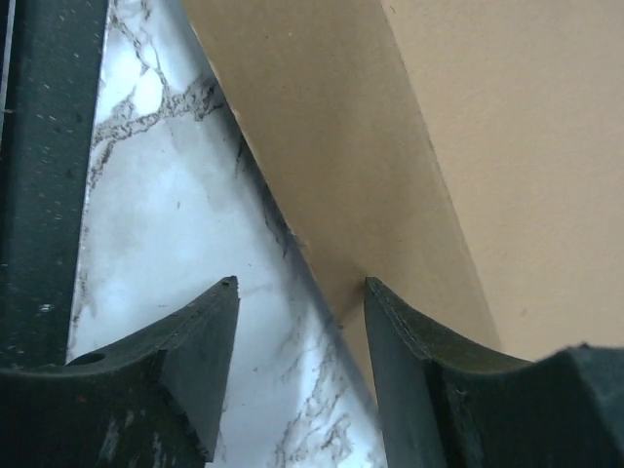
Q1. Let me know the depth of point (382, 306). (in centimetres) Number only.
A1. 11.0

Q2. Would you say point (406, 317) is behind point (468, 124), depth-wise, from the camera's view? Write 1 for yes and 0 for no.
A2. 0

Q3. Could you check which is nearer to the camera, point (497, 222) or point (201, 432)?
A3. point (201, 432)

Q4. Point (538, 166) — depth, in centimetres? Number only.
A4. 18.1

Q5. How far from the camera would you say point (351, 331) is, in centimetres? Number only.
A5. 16.8

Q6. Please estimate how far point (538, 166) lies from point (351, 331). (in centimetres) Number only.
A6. 11.9

